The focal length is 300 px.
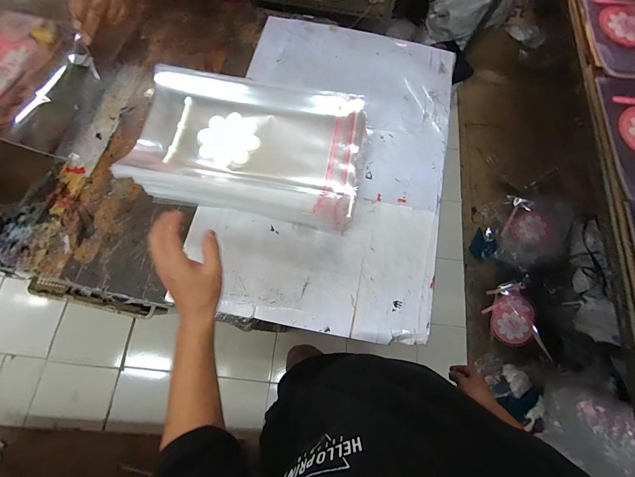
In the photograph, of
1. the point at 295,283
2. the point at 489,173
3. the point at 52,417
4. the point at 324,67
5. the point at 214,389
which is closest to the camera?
the point at 214,389

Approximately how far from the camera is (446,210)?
144.3cm

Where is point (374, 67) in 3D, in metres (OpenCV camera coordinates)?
(0.134, -0.401, 0.712)

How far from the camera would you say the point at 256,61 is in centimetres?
71.9

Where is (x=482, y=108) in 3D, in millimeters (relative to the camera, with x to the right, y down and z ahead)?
(953, -748, 1736)

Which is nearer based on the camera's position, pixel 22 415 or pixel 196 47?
pixel 196 47

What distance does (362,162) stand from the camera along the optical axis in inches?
24.13

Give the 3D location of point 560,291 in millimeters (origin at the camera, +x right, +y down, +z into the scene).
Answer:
(1030, 226, 1271)

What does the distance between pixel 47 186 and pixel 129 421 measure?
1.068 metres

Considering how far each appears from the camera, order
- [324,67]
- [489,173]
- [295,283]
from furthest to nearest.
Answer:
[489,173]
[324,67]
[295,283]

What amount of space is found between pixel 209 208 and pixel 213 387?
0.328 m

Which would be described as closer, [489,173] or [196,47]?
[196,47]

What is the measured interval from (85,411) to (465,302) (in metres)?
1.692

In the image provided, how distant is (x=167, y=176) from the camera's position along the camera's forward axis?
563 millimetres

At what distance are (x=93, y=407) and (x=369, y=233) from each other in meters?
1.468

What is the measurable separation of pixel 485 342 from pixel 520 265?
1.252ft

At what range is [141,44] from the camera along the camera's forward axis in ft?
2.389

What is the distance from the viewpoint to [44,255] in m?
0.560

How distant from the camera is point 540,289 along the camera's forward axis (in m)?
1.319

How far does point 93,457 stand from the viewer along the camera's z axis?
109.5cm

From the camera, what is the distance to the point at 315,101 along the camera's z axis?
603 millimetres

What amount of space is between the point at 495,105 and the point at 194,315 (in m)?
1.966

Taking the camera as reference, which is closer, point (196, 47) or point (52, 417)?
point (196, 47)
